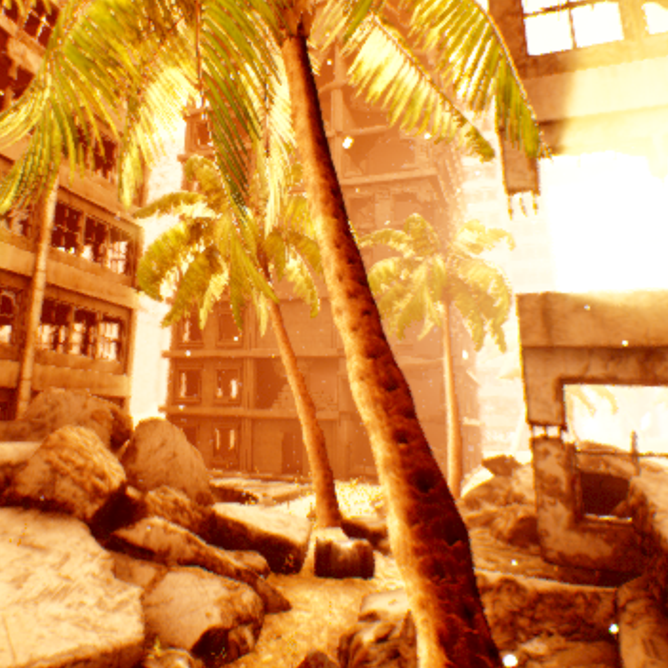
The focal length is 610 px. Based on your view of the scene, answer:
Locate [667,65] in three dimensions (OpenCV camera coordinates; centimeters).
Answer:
(421, -349, 807)

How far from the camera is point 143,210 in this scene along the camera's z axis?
18958 millimetres

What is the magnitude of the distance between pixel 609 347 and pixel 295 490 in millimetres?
14573

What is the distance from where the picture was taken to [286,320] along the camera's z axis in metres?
33.7

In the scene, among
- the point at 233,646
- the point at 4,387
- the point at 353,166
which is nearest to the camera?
the point at 233,646

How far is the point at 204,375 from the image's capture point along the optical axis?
34559 mm

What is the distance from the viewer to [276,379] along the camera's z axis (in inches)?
1479

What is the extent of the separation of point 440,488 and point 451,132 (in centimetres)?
370

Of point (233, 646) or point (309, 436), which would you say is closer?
point (233, 646)

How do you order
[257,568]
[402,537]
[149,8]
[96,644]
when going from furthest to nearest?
[257,568]
[96,644]
[149,8]
[402,537]

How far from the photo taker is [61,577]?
284 inches

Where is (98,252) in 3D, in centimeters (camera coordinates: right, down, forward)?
(-886, -306, 2157)

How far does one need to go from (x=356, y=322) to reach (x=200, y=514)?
766cm

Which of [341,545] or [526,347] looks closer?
[526,347]

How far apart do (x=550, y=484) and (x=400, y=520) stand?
5.33 meters

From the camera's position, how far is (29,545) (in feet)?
25.3

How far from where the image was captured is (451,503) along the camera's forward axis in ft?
10.7

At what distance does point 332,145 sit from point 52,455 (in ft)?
93.4

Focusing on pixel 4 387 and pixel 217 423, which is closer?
pixel 4 387

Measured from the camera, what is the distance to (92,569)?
7497mm

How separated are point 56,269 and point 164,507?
9.97 metres

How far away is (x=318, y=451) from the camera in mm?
15511

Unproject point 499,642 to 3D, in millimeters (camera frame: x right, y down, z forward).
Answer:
(1459, 2791, 6627)
